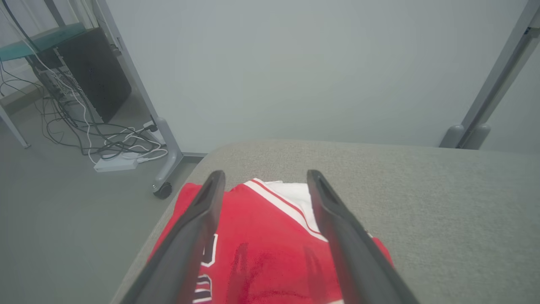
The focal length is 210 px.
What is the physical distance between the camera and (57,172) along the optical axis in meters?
0.925

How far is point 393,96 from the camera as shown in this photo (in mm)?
537

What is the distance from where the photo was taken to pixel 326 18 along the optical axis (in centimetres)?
45.0

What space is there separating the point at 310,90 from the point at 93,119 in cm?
124.2

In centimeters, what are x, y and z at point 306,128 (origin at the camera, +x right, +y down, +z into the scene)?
(11.2, -10.0, 64.9)

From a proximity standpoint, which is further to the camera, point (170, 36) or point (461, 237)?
point (170, 36)

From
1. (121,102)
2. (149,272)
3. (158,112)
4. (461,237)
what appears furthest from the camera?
(121,102)

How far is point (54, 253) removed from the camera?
2.082 ft

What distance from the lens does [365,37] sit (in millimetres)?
460

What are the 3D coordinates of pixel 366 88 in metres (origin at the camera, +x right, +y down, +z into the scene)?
(0.251, -0.190, 0.534)

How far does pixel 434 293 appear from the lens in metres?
0.170

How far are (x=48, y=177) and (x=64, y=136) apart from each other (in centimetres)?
36.8

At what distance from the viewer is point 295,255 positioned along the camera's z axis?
0.143 metres

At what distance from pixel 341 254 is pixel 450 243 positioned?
21.2 cm

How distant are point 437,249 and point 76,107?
1.560 meters

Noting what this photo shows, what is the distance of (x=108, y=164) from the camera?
888mm

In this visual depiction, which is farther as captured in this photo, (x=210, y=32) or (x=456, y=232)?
(x=210, y=32)

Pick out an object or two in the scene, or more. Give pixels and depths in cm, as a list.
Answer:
- jersey [270, 240]: 15.3 cm
- wheeled frame post [165, 185]: 73.5 cm
- dark computer tower [93, 67]: 112.9 cm
